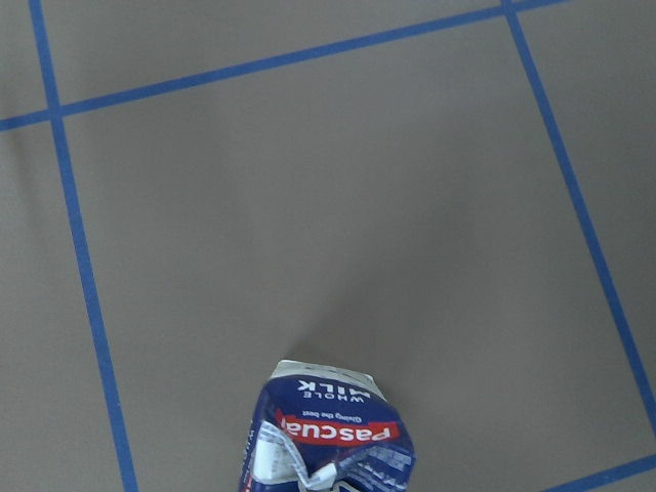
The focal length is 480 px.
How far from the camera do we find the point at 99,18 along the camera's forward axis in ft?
1.340

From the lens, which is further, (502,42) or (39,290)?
(502,42)

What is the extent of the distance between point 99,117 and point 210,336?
20.4cm

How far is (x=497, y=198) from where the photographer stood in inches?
15.65

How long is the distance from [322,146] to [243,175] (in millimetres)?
70

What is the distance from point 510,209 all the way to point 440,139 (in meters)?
0.083

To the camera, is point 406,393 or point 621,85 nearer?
point 406,393

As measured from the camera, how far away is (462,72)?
413 mm

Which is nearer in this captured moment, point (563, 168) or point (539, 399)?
point (539, 399)

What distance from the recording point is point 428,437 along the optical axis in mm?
368

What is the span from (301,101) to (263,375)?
0.745ft

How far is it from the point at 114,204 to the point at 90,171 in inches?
1.35

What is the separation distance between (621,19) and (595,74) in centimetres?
6.1

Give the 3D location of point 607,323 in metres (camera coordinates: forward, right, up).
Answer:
(0.385, 0.226, -0.060)

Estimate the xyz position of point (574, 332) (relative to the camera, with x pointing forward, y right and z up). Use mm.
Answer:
(383, 198, -67)

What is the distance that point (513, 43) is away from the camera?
1.373 ft

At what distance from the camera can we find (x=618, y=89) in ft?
1.363

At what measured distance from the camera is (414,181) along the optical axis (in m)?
0.397

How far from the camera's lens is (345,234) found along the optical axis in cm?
38.9

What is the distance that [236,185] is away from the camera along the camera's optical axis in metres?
0.392

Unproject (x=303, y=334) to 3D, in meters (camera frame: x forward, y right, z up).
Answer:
(0.376, -0.019, -0.068)
